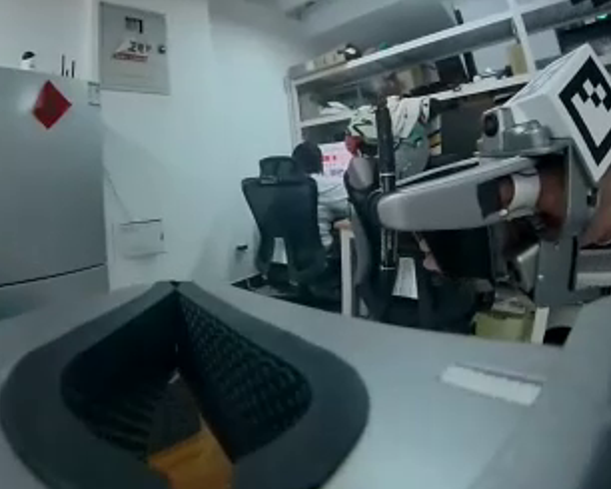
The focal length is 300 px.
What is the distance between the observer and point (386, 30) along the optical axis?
10.508 feet

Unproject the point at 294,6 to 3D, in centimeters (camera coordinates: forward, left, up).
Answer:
(272.4, -8.6, 252.1)

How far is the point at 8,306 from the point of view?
790 millimetres

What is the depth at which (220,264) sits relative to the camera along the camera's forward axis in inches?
83.73

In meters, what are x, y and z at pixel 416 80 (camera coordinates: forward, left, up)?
(2.462, -1.038, 1.294)

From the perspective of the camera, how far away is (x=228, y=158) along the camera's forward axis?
2301mm

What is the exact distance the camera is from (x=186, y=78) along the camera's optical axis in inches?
65.06

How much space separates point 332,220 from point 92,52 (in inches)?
70.16

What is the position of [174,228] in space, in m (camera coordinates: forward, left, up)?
(1.767, 0.783, 0.069)

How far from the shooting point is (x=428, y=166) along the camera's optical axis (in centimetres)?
110.0

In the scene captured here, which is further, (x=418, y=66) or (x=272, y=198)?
(x=418, y=66)

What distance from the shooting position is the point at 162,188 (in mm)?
1646

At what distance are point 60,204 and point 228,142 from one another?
1.580m

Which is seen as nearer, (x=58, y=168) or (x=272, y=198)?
(x=58, y=168)

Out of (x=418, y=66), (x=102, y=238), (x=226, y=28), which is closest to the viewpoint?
(x=102, y=238)

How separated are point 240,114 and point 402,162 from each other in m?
1.772

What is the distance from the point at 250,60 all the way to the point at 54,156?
214.4 centimetres

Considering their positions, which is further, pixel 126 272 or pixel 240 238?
pixel 240 238

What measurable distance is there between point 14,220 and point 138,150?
881 millimetres

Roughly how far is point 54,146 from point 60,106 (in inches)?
6.77

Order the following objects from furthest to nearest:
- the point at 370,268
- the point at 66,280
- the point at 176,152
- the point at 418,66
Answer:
the point at 418,66 > the point at 176,152 > the point at 370,268 > the point at 66,280

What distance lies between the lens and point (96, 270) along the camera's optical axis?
1118 mm

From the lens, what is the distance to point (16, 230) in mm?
765
